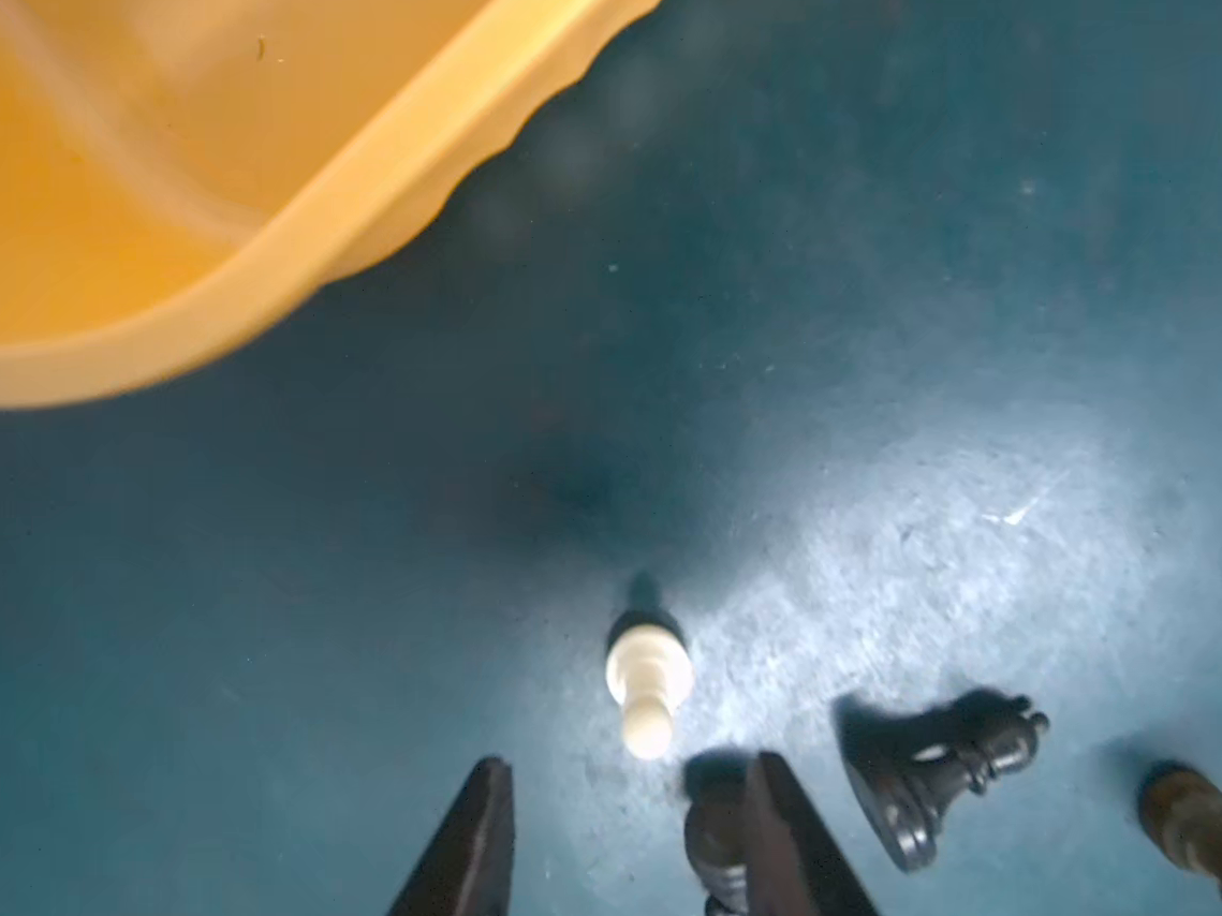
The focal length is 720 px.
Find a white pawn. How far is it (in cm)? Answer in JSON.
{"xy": [645, 662], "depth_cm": 13.2}
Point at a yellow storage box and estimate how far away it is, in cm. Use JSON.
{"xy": [58, 63], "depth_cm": 12.4}
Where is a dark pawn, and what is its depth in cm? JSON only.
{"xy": [1188, 814], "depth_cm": 13.1}
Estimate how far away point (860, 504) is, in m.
0.133
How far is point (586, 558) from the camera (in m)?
0.137
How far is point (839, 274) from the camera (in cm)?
12.7
